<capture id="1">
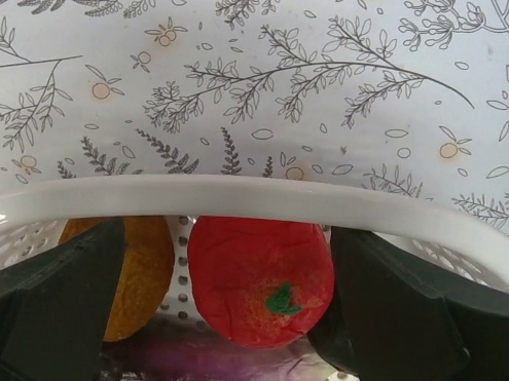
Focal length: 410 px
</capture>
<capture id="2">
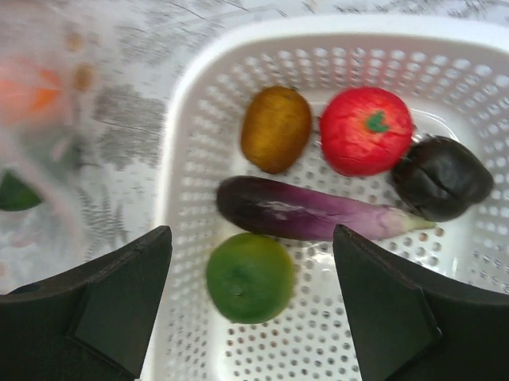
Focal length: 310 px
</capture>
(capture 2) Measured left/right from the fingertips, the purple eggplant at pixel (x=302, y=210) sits 37mm right.
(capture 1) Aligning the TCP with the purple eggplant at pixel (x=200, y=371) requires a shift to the left.
